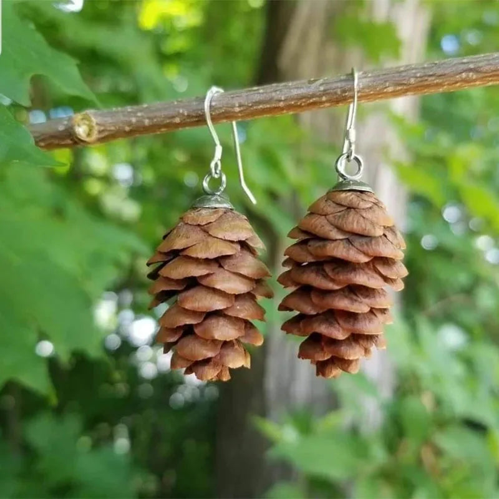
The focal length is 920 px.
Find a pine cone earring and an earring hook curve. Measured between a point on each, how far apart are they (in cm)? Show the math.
Pine cone earring: at (342, 272), depth ≈ 12.8 cm
Earring hook curve: at (219, 151), depth ≈ 14.0 cm
Gap across the image ≈ 2.5 cm
Depth gap = 14.0 - 12.8 = 1.2 cm
Distance = √(gap across the image² + depth gap²) = √(2.5² + 1.2²) = 2.8 cm
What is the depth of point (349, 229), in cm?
12.8
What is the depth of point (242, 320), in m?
0.132
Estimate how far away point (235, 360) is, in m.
0.130
